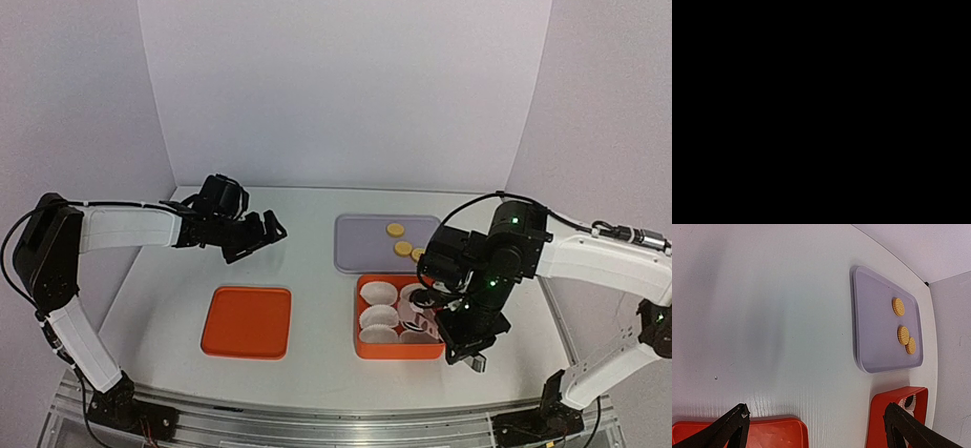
How far from the tips of my gripper is the tray at (877, 341)? [cm] Return JSON.

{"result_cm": 25.4}

